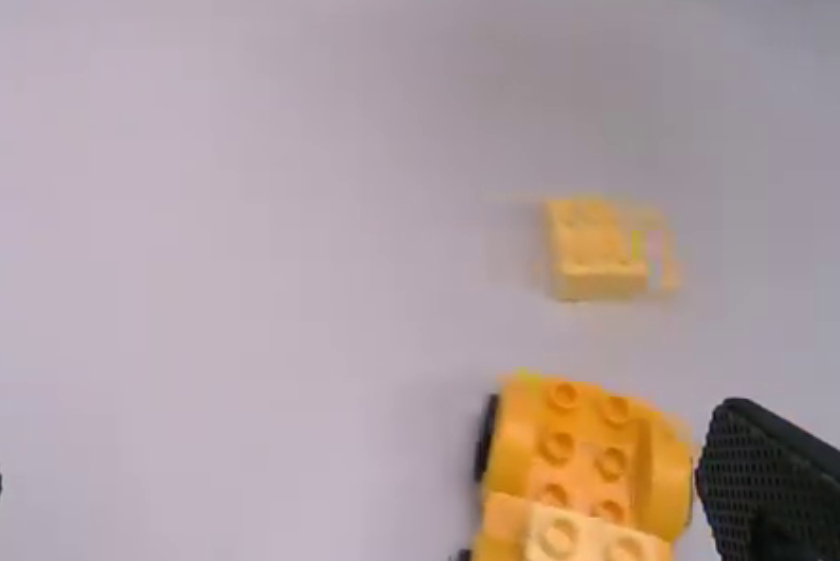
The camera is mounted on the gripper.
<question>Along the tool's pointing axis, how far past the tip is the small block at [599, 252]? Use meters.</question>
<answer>0.161 meters forward.</answer>
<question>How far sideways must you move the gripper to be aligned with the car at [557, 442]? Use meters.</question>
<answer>From here, 0.062 meters to the right.</answer>
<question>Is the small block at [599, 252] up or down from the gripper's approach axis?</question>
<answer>Move down.</answer>
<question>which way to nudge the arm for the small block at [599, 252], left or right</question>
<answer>My answer: right.</answer>
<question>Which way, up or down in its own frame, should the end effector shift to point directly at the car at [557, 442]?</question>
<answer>The gripper should go down.</answer>
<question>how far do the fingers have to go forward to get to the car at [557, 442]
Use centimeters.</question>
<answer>I'd say 9.2 centimeters.</answer>
